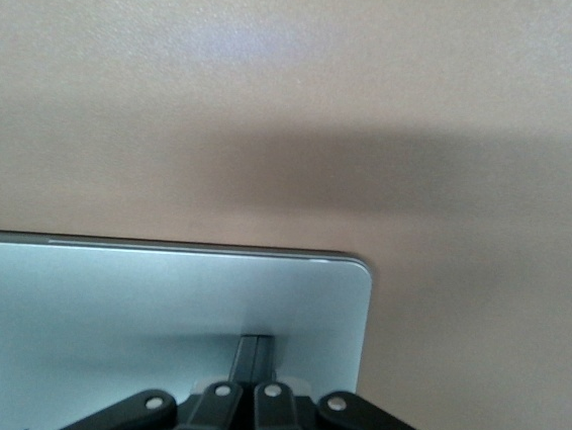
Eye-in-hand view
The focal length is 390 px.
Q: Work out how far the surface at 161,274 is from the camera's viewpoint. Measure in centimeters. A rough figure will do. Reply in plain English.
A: From where the picture was taken, the surface at 161,274 is about 15 centimeters away.
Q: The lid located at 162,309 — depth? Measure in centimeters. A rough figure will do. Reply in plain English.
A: Relative to the camera, the lid located at 162,309 sits at a depth of 16 centimeters.
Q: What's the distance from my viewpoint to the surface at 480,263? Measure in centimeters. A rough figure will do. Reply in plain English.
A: The surface at 480,263 has a depth from the camera of 16 centimeters.
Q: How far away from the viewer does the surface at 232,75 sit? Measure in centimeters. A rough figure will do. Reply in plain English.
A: From the lens, the surface at 232,75 is about 14 centimeters away.
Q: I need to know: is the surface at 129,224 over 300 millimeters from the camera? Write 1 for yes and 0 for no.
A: 0
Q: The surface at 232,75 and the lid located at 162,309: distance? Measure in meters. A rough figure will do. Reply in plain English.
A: The distance of the surface at 232,75 from the lid located at 162,309 is about 0.09 meters.
